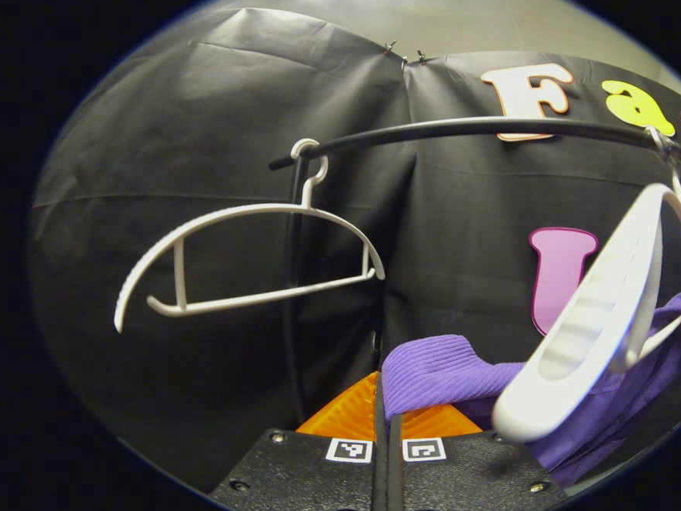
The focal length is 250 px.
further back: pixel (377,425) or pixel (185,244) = pixel (185,244)
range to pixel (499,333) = 16.0 inches
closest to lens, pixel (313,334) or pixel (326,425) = pixel (326,425)
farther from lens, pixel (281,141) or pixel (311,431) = pixel (281,141)
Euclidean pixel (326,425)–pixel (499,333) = 18.8 inches
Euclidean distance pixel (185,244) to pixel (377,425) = 13.2 inches
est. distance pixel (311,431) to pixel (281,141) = 17.9 inches
